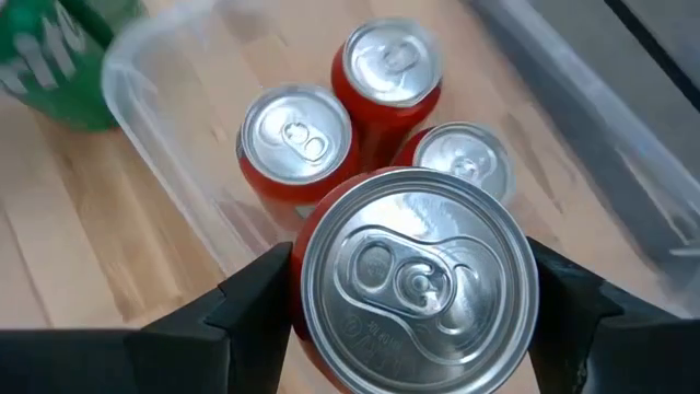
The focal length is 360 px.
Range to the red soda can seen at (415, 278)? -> Roughly 8.0 cm.
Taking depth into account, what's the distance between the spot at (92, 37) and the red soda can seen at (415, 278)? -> Looks like 28.3 cm.
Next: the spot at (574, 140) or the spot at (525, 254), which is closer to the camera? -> The spot at (525, 254).
